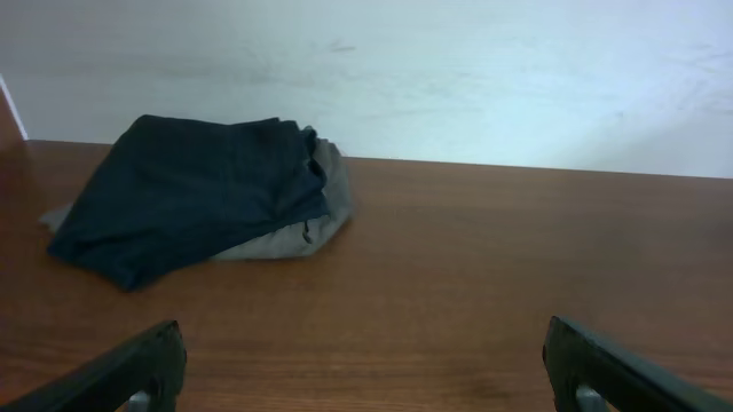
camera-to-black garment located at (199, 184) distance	39.1 cm
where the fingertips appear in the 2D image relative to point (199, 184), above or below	below
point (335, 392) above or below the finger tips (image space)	below
